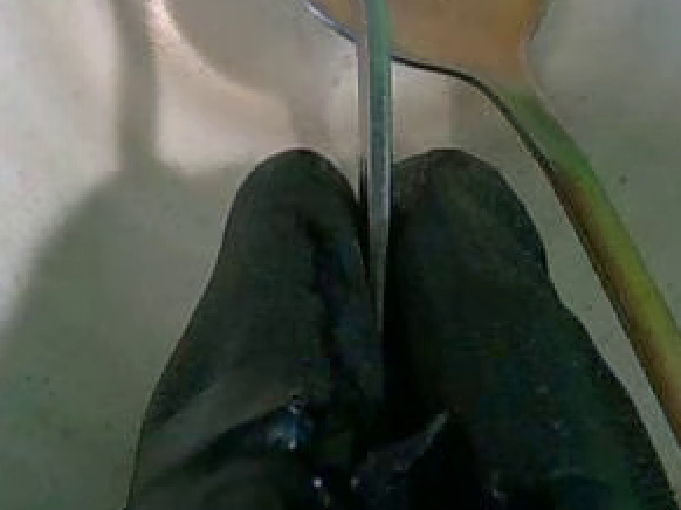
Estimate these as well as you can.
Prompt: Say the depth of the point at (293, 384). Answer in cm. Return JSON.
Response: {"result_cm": 6.3}

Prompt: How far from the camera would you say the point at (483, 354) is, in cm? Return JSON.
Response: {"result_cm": 6.8}

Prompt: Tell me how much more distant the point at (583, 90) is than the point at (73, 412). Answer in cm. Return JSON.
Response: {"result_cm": 4.5}

